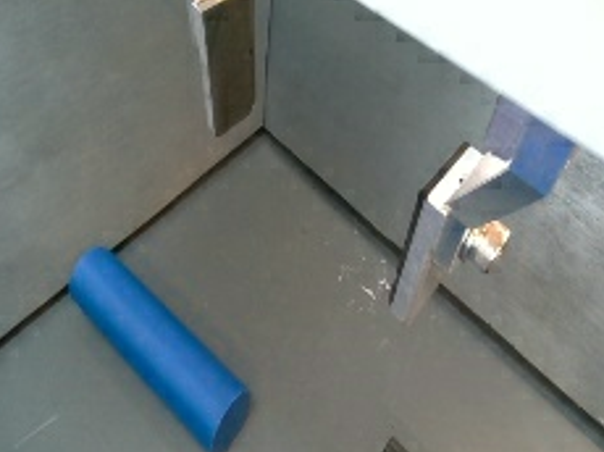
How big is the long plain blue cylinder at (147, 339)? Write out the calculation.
Real size: about 15.2 cm
Endpoints: (77, 269), (238, 430)
Apparent size = sqrt((238 - 77)^2 + (430 - 269)^2) = 228 px
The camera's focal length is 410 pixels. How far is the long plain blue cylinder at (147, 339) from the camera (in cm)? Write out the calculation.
Depth = focal length * real size / apparent size = 410 * 15.2 / 228 = 27.3 cm
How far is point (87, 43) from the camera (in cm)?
33.5
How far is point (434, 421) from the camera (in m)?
0.292
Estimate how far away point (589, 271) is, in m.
0.285
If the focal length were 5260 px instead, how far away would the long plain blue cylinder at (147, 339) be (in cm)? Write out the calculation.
Depth = focal length * real size / apparent size = 5260 * 15.2 / 228 = 350.7 cm
